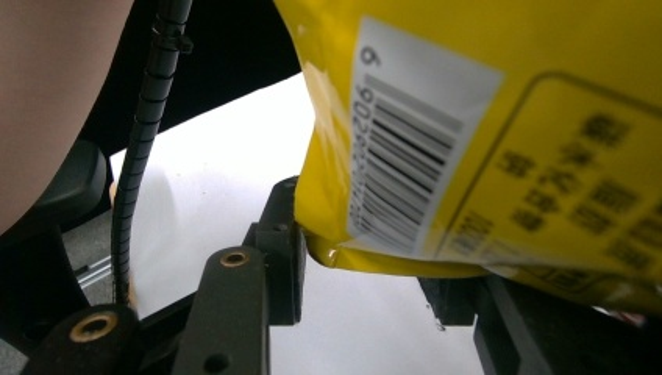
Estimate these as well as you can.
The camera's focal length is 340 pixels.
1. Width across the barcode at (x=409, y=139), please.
approximately 1.4 centimeters
